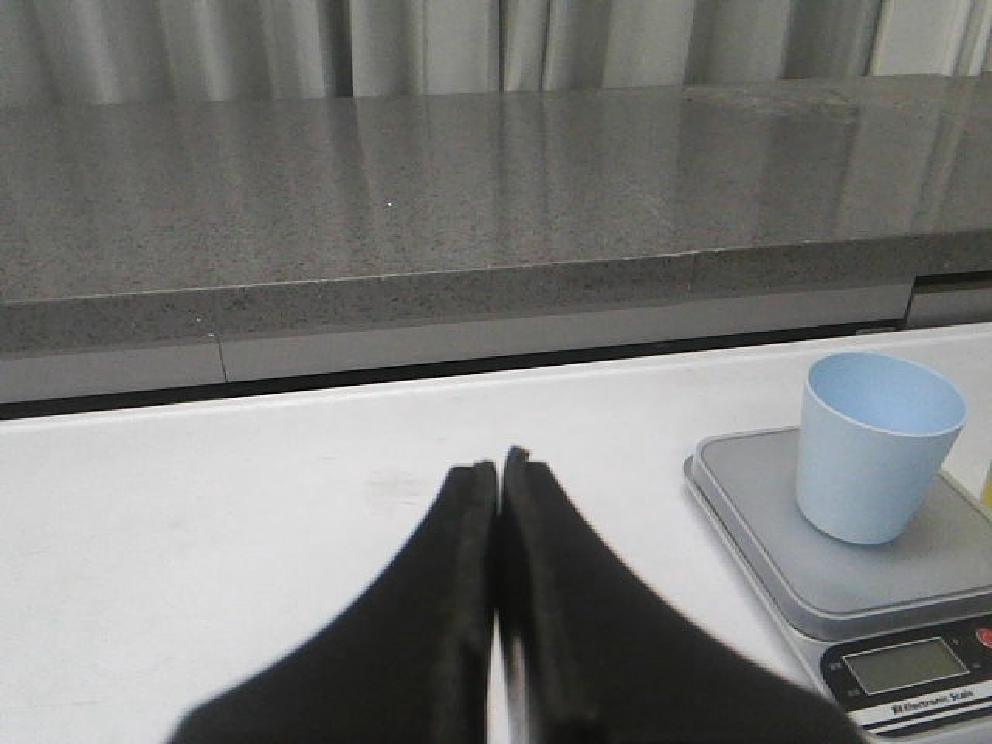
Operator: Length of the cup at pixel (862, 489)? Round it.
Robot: 10 centimetres.
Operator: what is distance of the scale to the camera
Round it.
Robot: 37 centimetres.
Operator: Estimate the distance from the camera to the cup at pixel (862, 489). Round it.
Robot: 38 centimetres.
